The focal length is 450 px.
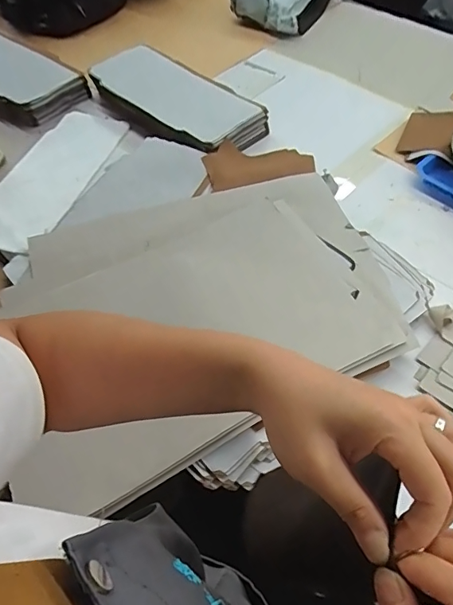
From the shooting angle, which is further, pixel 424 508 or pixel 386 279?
pixel 386 279

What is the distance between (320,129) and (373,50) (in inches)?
14.92

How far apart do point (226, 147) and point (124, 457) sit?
0.613 meters

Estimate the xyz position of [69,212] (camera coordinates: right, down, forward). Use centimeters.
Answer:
(-27.5, -15.5, 82.6)

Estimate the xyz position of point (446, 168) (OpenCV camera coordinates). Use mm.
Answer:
(422, -256, 871)

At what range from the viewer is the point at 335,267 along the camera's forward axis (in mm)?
714

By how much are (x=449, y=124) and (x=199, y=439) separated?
30.91 inches

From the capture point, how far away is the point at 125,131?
99.4 centimetres

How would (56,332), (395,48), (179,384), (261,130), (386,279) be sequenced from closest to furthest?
(179,384) → (56,332) → (386,279) → (261,130) → (395,48)

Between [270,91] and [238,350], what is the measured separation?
0.922 m

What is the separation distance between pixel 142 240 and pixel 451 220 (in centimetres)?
55.2

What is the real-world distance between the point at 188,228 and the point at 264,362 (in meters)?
0.579

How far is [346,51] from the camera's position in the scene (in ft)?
3.812

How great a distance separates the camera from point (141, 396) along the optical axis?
31.3 centimetres

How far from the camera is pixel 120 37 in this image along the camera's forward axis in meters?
1.354

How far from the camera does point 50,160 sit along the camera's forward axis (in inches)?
37.47

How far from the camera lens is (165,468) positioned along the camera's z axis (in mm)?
564

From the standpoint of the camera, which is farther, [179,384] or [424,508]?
[179,384]

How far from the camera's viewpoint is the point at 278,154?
0.933 m

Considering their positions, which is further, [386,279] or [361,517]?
[386,279]

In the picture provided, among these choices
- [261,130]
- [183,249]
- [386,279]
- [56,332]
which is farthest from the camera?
[261,130]

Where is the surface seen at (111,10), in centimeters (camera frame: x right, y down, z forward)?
(-28.9, -73.8, 122.8)

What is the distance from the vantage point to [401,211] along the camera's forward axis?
838 mm
